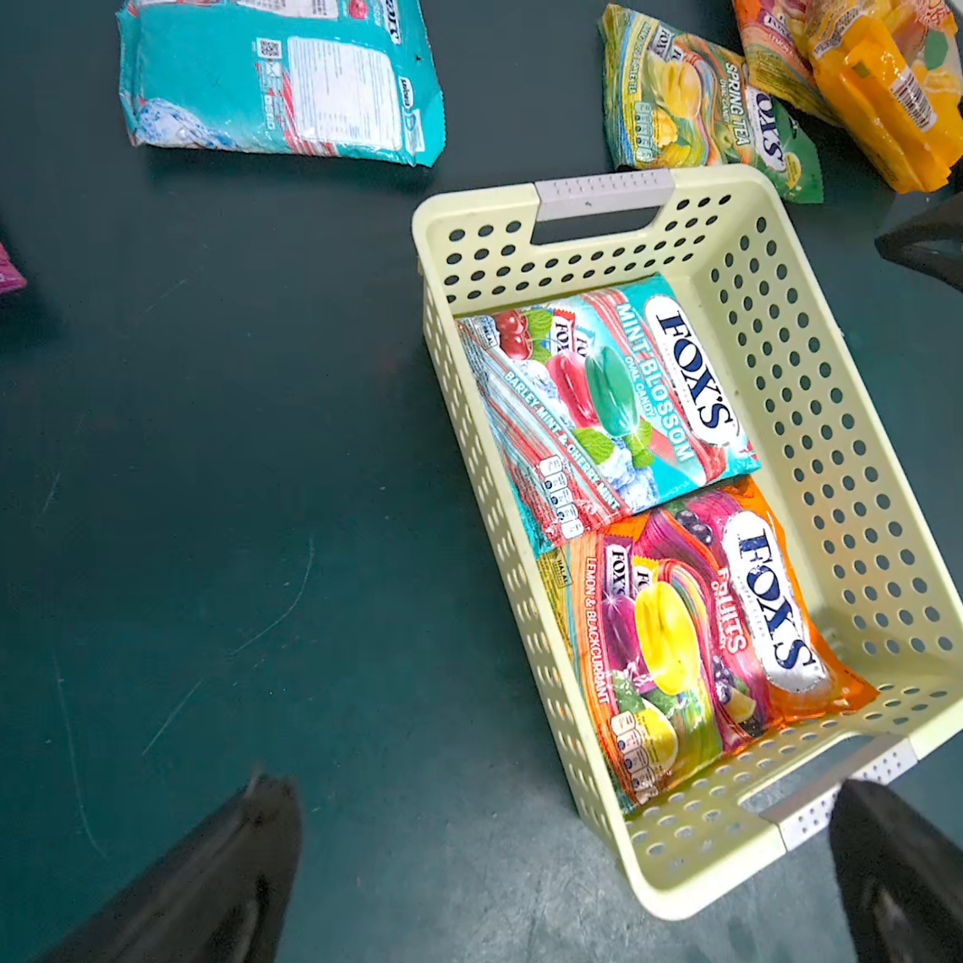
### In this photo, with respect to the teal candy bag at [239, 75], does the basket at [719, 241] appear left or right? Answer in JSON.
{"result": "right"}

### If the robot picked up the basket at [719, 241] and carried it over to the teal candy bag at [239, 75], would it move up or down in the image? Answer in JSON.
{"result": "up"}

